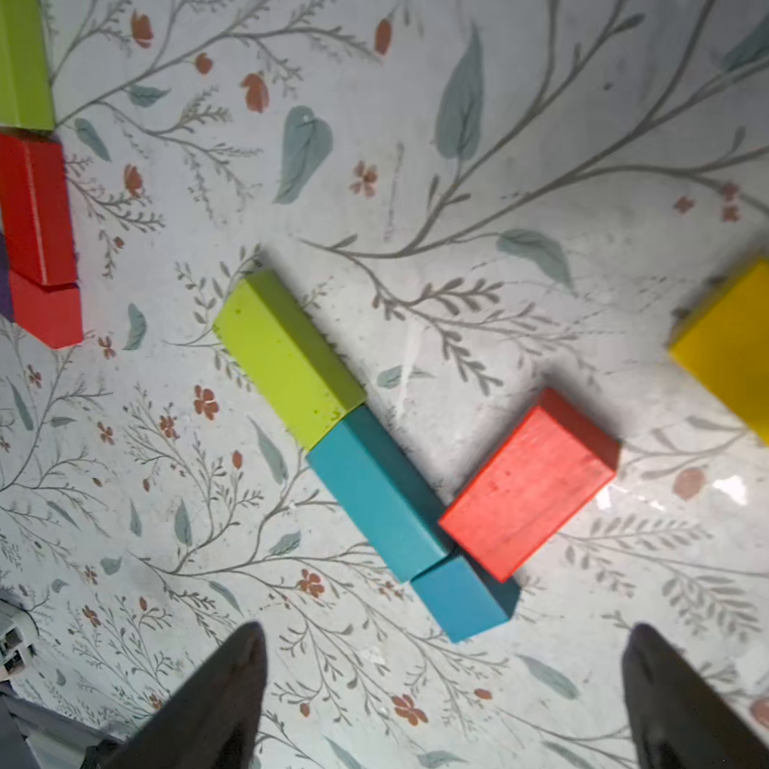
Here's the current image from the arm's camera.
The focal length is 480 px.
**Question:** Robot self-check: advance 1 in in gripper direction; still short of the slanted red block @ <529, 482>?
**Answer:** Yes

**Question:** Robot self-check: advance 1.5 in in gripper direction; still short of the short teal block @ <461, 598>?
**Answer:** Yes

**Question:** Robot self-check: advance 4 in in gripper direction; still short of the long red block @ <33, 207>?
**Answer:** Yes

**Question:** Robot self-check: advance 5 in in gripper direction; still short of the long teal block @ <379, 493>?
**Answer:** No

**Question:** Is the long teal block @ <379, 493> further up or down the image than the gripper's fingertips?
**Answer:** Up

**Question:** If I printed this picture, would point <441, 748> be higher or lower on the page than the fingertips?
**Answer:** Lower

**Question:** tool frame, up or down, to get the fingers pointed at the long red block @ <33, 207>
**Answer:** Up

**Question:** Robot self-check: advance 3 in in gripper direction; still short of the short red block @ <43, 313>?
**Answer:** Yes

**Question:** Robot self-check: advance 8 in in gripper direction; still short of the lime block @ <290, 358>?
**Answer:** No

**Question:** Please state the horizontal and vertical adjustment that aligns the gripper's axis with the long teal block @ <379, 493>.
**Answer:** Left: 1.1 in / down: 1.1 in

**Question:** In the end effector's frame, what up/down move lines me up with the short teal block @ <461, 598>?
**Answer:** Down: 2.3 in

